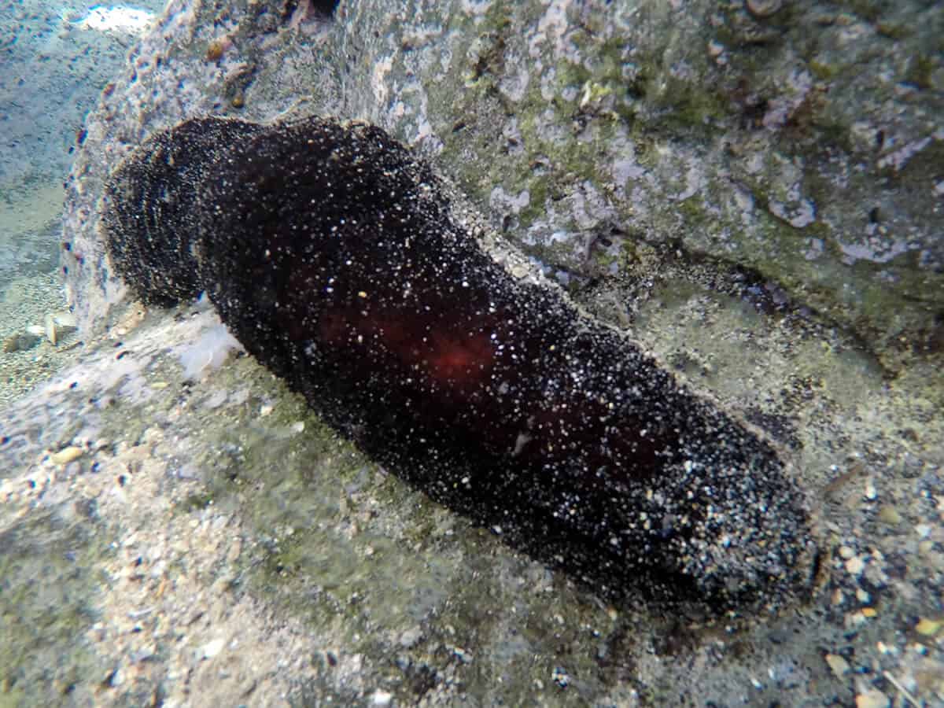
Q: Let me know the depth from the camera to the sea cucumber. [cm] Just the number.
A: 14.7
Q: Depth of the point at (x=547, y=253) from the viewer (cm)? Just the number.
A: 17.5
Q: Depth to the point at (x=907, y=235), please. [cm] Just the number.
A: 13.7
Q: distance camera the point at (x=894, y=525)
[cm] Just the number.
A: 14.3
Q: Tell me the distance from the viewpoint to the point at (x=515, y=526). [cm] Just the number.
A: 15.0
